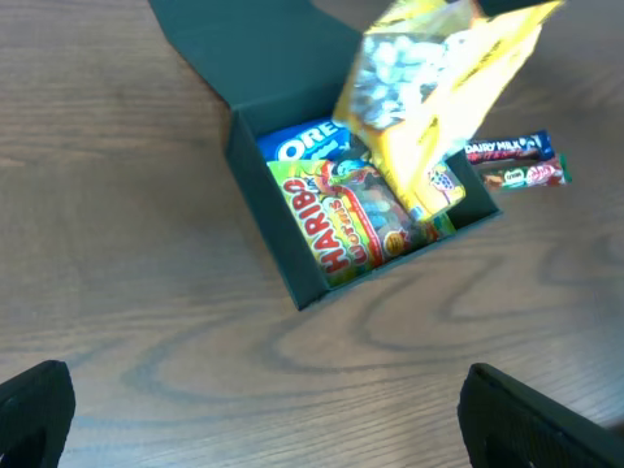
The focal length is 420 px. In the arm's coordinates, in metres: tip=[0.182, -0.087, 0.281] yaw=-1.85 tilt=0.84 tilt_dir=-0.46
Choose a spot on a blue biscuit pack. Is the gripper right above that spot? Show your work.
Blue biscuit pack: at (313, 141)
Where the gripper would land: (192, 392)
Error right in the picture ~ 0.106 m
Error up in the picture ~ 0.246 m
Picture right, in the arm's axes = (cos(yaw), sin(yaw)) = (cos(-1.85), sin(-1.85)) = (-0.276, -0.961)
Picture up, in the arm's axes = (-sin(yaw), cos(yaw)) = (0.961, -0.276)
Move = error right * picture right + error up * picture up = 0.106 * (-0.276, -0.961) + 0.246 * (0.961, -0.276) = (0.207, -0.170) m
New position = tip + move = (0.182, -0.087) + (0.207, -0.170) = (0.389, -0.257) m
Distance to move = sqrt(0.207**2 + (-0.170)**2) = 0.268 m
Lined up (within 0.02 m)? 0.268 >= 0.02, so no
